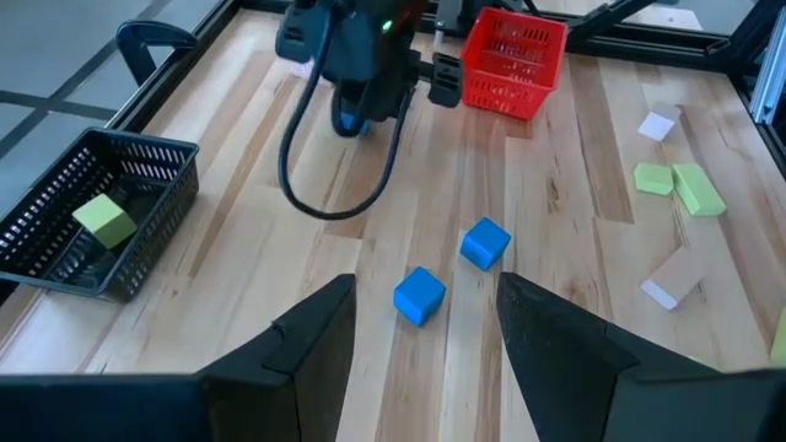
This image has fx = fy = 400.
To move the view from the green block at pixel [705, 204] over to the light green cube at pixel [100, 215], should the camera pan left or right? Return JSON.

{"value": "left"}

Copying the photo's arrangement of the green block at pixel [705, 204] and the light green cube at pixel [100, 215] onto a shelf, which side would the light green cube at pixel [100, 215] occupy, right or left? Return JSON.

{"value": "left"}

